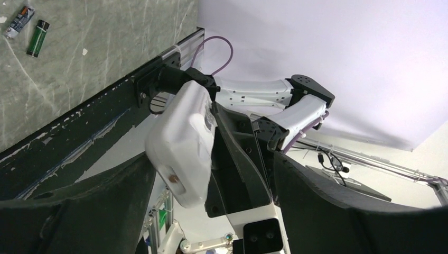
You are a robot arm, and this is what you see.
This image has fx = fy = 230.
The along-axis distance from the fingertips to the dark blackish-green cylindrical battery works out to 17.1 centimeters.
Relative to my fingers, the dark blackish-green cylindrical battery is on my left.
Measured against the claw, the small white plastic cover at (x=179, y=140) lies left.
